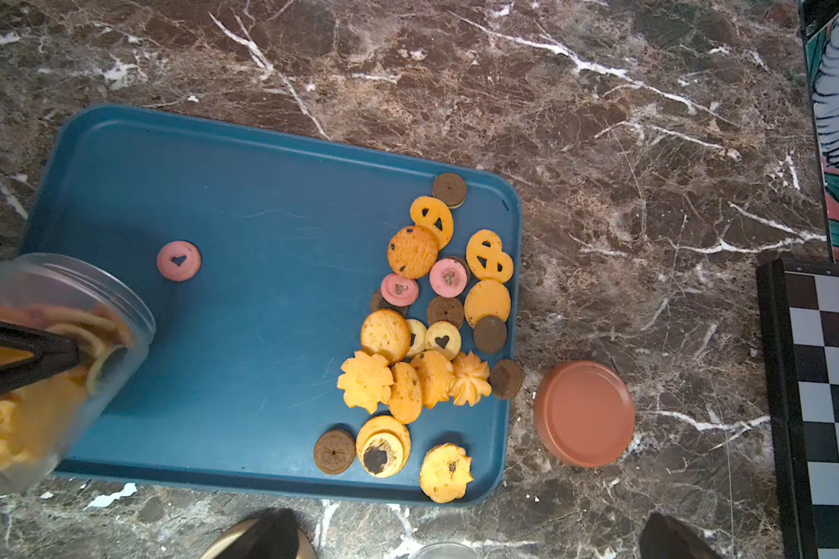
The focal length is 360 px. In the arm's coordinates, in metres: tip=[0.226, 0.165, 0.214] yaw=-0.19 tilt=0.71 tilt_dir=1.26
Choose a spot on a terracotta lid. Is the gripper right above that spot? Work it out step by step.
Terracotta lid: pixel (584, 408)
Where the gripper would land: (444, 459)
Error right in the image: about 0.114 m
Error up in the image: about 0.036 m
Image right, in the arm's axes = (cos(yaw), sin(yaw)) = (cos(-0.19), sin(-0.19)) = (0.982, -0.189)
Image up, in the arm's axes = (-sin(yaw), cos(yaw)) = (0.189, 0.982)
Move = error right * image right + error up * image up = 0.114 * (0.982, -0.189) + 0.036 * (0.189, 0.982) = (0.119, 0.014) m
Target = tip + move = (0.226, 0.165) + (0.119, 0.014) = (0.345, 0.179) m
Length of the move = sqrt(0.119^2 + 0.014^2) = 0.120 m
Lined up (within 0.02 m)? 0.120 >= 0.02, so no
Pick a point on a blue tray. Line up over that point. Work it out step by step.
Blue tray: pixel (289, 209)
Where the gripper would land: (444, 459)
Error right in the image: about -0.137 m
Error up in the image: about 0.190 m
Image right, in the arm's axes = (cos(yaw), sin(yaw)) = (cos(-0.19), sin(-0.19)) = (0.982, -0.189)
Image up, in the arm's axes = (-sin(yaw), cos(yaw)) = (0.189, 0.982)
Move = error right * image right + error up * image up = -0.137 * (0.982, -0.189) + 0.190 * (0.189, 0.982) = (-0.099, 0.212) m
Target = tip + move = (0.226, 0.165) + (-0.099, 0.212) = (0.127, 0.377) m
Length of the move = sqrt((-0.099)^2 + 0.212^2) = 0.234 m
Lined up to begin with (within 0.02 m)? 0.234 >= 0.02, so no
